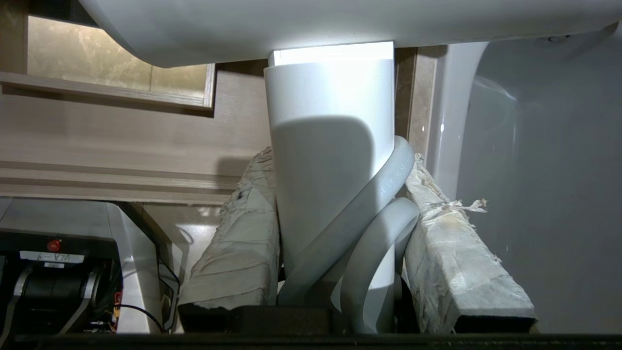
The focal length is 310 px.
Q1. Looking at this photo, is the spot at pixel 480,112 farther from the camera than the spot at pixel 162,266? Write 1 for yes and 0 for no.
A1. 1

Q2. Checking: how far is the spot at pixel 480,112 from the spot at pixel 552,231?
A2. 45.6 cm.

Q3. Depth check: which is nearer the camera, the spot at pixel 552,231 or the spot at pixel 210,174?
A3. The spot at pixel 210,174.

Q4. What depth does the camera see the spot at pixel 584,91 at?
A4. 89.2 cm.

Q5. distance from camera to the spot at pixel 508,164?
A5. 110.9 cm.

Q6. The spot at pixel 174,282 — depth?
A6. 86.8 cm.

